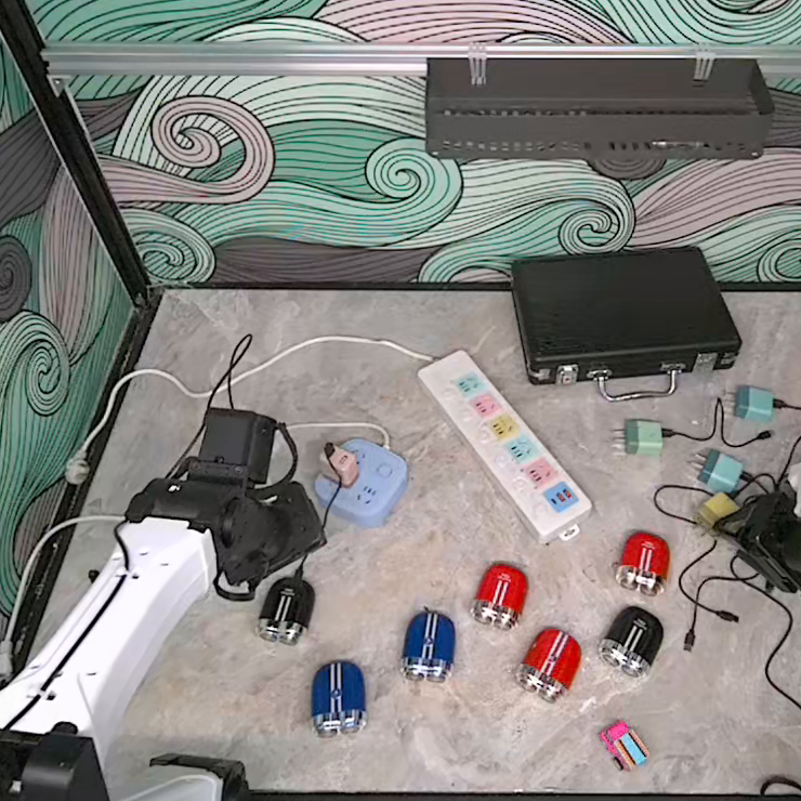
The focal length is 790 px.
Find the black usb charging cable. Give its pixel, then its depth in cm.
(719, 432), 105.6 cm
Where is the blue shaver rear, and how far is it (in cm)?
(429, 635), 85.6 cm
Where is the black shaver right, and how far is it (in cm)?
(632, 641), 84.7 cm
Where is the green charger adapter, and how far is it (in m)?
(643, 438), 1.034 m
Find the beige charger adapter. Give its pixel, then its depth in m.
(341, 465), 0.942 m
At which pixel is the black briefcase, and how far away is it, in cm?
(633, 341), 107.9 cm
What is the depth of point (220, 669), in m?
0.865
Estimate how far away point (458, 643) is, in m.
0.879
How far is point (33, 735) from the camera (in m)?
0.423
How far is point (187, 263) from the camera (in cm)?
125.1
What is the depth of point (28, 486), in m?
0.984
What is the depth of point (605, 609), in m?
0.904
